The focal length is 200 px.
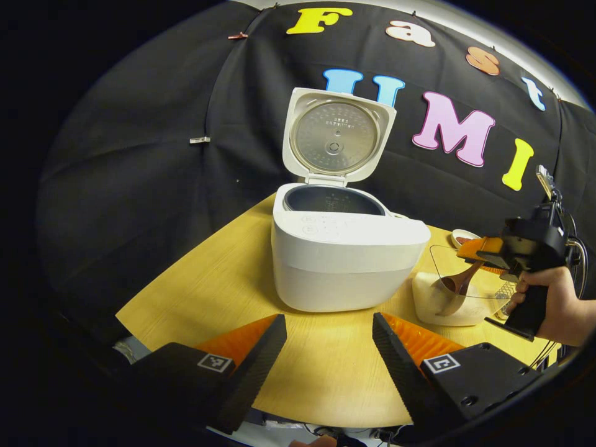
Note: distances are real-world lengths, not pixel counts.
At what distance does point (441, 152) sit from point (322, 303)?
0.779 m

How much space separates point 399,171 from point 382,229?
1.999 feet

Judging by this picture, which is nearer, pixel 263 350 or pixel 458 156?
pixel 263 350

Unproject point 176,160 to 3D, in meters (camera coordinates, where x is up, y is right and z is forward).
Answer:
(0.295, -0.518, 0.680)

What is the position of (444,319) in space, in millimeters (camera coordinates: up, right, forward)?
(-203, 261, 249)

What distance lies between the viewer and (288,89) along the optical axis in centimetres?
66.5

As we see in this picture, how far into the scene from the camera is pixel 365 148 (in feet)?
1.404

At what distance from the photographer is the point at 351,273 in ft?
0.771

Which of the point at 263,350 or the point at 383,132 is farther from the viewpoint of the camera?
the point at 383,132

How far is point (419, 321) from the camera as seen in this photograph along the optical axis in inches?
11.09

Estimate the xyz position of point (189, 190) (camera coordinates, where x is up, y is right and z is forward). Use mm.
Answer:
(172, -504, 807)

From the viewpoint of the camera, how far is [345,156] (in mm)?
444

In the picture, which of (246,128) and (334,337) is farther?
(246,128)

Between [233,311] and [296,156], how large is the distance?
1.277ft

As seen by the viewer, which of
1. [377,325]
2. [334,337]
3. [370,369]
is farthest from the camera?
[334,337]

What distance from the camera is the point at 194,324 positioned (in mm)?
259

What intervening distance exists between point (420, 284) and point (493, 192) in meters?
0.736

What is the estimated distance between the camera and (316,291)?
0.258 metres

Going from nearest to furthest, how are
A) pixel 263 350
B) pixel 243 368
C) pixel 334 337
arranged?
1. pixel 243 368
2. pixel 263 350
3. pixel 334 337

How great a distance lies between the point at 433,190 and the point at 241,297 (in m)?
0.815

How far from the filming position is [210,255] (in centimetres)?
43.3

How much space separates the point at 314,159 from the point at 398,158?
1.449ft

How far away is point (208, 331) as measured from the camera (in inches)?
9.97
